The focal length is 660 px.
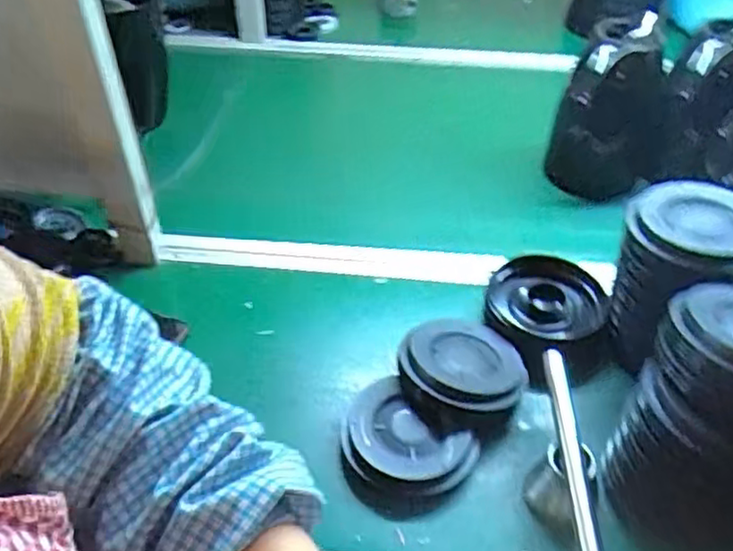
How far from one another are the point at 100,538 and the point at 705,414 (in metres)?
0.435

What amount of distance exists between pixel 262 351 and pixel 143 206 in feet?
0.686

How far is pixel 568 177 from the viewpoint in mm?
896

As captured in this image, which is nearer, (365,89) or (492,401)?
(492,401)

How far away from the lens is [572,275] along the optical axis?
704 mm

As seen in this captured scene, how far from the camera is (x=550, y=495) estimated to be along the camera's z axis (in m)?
0.567

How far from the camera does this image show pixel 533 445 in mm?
620

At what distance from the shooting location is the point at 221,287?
0.741m

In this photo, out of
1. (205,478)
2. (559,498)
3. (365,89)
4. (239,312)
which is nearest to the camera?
(205,478)

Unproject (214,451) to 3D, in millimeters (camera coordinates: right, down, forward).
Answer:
(-76, 88, 331)

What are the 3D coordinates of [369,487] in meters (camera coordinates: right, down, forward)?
(0.003, 0.184, 0.577)

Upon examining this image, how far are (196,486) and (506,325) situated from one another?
0.424 meters

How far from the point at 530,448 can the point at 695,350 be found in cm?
18.0

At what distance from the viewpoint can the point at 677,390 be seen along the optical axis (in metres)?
0.519

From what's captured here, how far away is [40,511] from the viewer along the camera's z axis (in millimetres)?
273

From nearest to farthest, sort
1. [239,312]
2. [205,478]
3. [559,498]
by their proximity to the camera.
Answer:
1. [205,478]
2. [559,498]
3. [239,312]

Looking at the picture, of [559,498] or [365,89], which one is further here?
[365,89]

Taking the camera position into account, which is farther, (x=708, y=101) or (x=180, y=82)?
(x=180, y=82)

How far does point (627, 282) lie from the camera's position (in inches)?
27.09

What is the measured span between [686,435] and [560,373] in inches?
4.39

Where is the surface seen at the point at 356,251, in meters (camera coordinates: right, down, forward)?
(-0.012, -0.028, 0.788)

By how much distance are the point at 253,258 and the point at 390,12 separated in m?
0.672

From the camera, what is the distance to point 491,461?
0.592 meters
